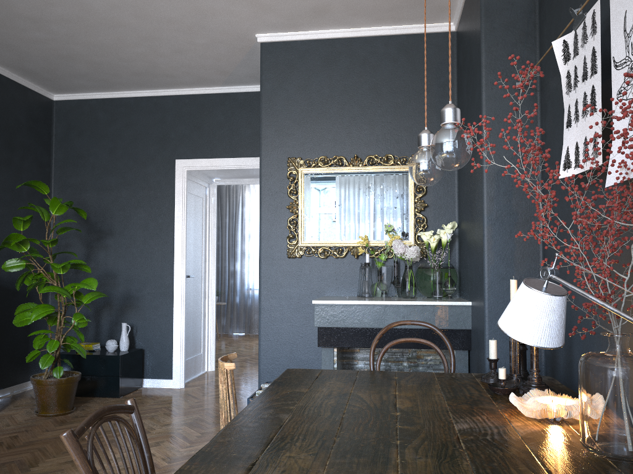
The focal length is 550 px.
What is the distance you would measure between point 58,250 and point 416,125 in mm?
3883

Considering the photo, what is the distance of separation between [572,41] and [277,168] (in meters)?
2.49

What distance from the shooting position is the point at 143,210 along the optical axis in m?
5.57

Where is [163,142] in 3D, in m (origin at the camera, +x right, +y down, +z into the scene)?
(-1.55, -1.05, 5.57)

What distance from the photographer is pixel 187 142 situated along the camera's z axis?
5.54 m

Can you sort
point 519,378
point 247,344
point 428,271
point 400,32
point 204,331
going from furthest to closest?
point 247,344, point 204,331, point 400,32, point 428,271, point 519,378

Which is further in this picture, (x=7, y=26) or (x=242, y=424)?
(x=7, y=26)

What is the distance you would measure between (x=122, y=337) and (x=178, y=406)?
3.28ft

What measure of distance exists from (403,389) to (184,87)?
440 centimetres

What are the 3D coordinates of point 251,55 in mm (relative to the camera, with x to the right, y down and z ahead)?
(-558, -1626, 4687)

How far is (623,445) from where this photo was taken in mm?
1231

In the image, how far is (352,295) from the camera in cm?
410

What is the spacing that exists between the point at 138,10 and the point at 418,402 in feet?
11.2

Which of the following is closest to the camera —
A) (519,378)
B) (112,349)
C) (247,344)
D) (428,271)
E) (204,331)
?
(519,378)

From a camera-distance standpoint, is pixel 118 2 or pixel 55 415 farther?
pixel 55 415

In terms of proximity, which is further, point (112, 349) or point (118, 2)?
point (112, 349)

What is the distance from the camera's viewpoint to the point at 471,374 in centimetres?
231

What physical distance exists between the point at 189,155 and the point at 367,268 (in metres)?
2.55

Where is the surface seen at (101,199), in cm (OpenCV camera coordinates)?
(-221, -47, 563)

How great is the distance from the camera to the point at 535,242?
9.46ft

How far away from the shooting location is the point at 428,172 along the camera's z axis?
5.45 ft

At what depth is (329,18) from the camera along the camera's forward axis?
3997 mm

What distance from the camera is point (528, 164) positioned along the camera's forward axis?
9.53 feet
